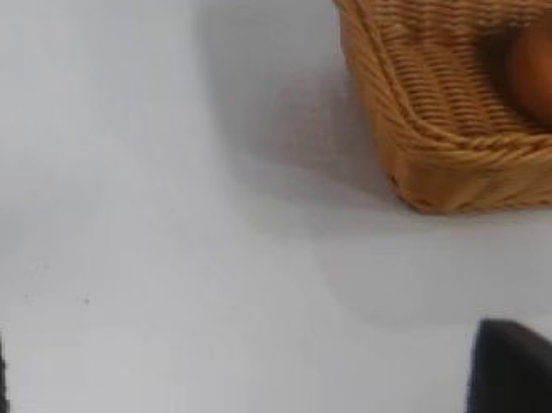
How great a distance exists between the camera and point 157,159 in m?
0.477

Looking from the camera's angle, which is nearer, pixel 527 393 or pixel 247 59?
pixel 527 393

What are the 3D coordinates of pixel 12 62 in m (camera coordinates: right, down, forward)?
(-0.157, -0.086, 0.509)

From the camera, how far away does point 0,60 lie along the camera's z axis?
509 millimetres

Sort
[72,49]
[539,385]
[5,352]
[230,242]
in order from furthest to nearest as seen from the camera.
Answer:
[72,49]
[230,242]
[5,352]
[539,385]

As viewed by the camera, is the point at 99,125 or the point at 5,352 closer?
the point at 5,352

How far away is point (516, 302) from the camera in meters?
0.448

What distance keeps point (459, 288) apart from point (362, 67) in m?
0.125

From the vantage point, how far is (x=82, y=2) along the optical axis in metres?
0.550

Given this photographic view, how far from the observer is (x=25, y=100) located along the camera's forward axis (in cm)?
49.1

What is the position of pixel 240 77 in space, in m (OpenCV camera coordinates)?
(-0.022, -0.079, 0.526)

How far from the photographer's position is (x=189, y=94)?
0.512 metres

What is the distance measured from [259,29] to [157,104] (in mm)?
97

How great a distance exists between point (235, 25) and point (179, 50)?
0.148 feet

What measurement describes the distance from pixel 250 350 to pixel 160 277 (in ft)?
0.195

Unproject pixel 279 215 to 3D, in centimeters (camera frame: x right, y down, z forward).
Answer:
(0.2, 0.5, 46.3)

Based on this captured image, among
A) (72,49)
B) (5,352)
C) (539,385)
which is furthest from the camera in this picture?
(72,49)

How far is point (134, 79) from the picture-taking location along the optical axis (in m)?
0.514

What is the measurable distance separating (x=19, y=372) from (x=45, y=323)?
2.7 cm

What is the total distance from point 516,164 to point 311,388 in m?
0.139

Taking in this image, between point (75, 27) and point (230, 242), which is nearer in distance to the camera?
point (230, 242)

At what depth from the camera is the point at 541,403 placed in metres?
0.100

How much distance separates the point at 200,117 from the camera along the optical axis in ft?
1.646
